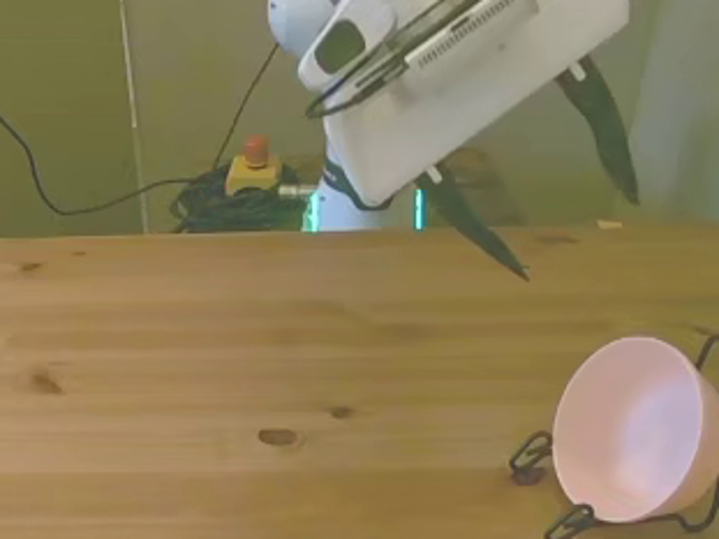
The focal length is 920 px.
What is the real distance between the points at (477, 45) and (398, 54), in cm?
4.9
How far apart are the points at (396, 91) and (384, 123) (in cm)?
2.1
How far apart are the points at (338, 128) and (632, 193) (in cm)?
19.1
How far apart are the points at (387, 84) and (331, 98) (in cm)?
3.7
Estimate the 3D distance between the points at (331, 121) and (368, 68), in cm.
3.9
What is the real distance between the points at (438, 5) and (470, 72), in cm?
4.7
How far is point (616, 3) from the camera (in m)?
0.554
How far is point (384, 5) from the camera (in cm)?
54.5
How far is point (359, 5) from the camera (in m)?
0.549
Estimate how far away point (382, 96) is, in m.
0.579
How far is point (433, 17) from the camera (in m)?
0.554
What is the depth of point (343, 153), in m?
0.582
